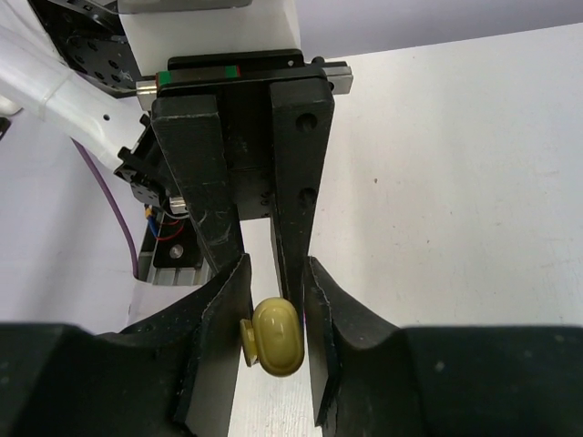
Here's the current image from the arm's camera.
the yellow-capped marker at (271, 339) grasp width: 2 cm
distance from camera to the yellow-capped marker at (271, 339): 11 cm
